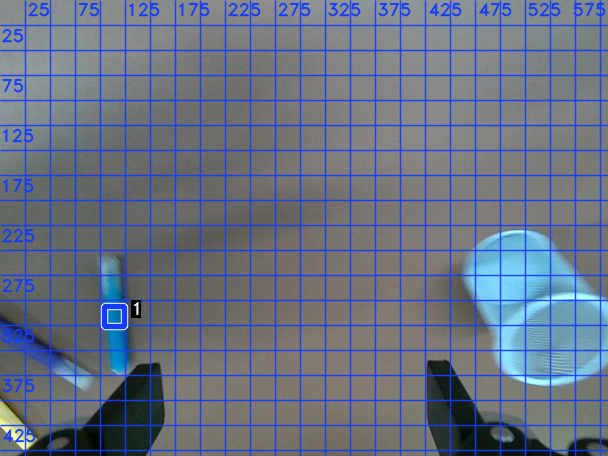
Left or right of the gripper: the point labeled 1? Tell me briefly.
Left, judging by the image.
